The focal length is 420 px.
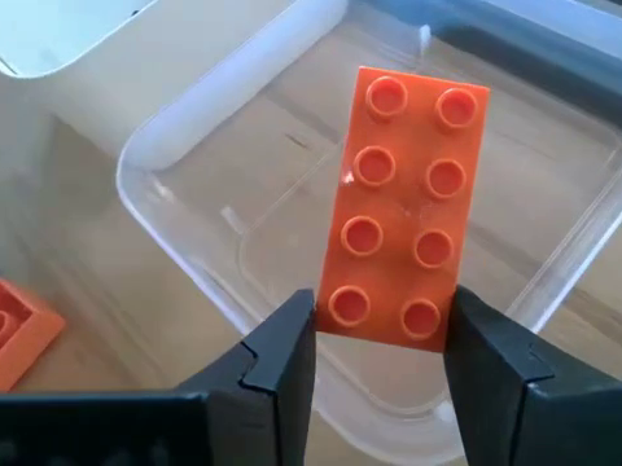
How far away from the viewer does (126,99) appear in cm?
19.9

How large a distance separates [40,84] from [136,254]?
0.088 metres

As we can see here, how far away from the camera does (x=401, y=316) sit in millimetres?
96

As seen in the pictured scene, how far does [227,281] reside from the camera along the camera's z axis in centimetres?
20.8

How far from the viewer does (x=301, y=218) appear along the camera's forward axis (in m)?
0.215

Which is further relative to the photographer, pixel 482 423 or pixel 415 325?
pixel 415 325

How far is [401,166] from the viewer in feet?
0.322

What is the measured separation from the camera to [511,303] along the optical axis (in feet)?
0.579

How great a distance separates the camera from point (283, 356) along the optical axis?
2.74 inches

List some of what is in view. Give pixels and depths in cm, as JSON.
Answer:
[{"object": "orange block", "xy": [406, 264], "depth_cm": 9.7}]

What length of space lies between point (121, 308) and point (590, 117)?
25.6 cm

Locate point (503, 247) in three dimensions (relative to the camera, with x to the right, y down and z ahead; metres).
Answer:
(0.089, 0.007, 0.188)

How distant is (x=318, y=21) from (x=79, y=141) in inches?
6.52

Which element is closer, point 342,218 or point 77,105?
point 342,218

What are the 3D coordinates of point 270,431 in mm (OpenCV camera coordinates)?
(-6, 29, 60)

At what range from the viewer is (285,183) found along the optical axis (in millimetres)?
226

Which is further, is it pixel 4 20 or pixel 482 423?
pixel 4 20

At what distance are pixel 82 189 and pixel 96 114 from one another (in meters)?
0.068
